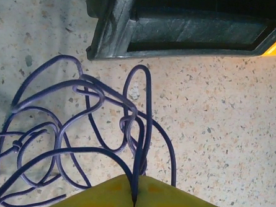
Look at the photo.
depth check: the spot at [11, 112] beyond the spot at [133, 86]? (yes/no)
No.
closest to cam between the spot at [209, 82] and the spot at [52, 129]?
spot at [52, 129]
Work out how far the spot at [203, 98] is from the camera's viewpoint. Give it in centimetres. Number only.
18.2
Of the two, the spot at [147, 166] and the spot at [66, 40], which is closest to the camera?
spot at [66, 40]
